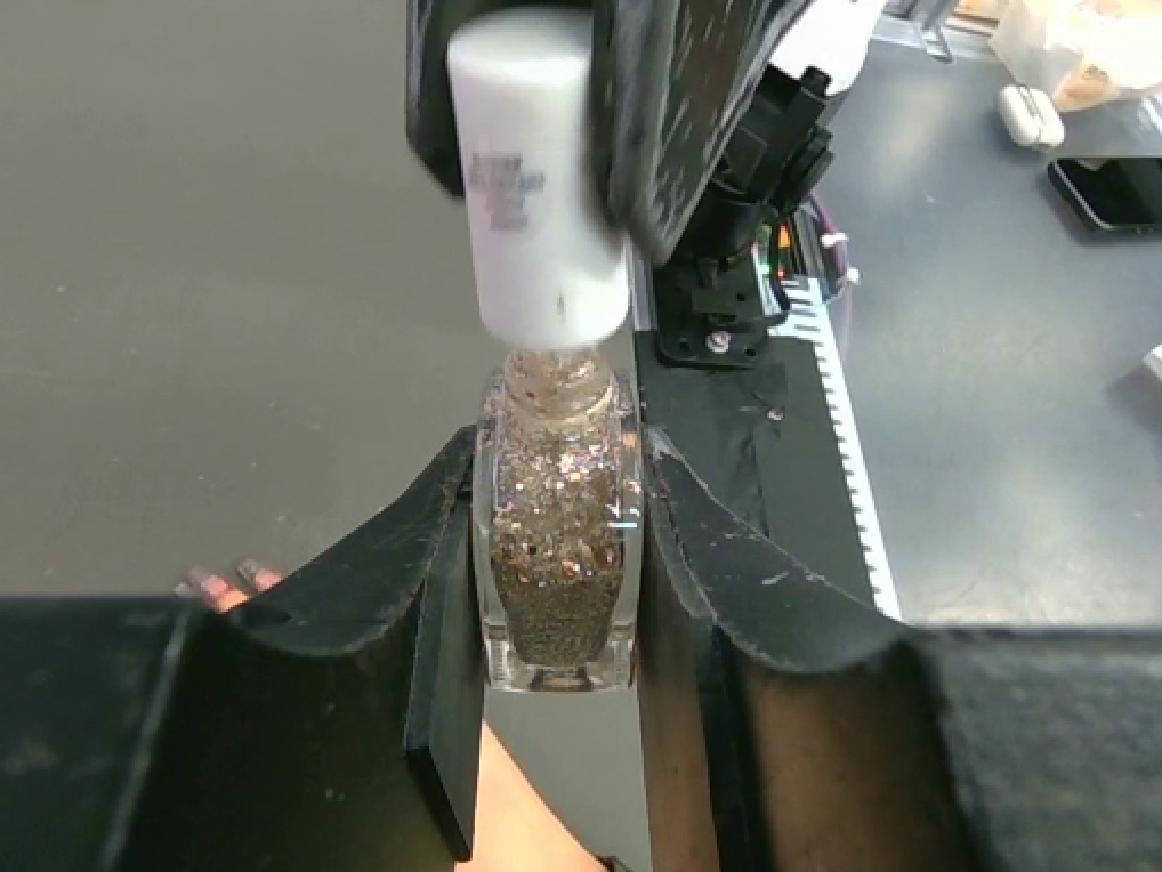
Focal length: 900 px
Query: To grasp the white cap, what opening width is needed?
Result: Somewhere near 1.2 centimeters.
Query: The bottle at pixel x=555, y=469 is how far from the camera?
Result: About 10.5 centimeters from the camera.
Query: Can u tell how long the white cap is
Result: It comes to about 3.3 centimeters.
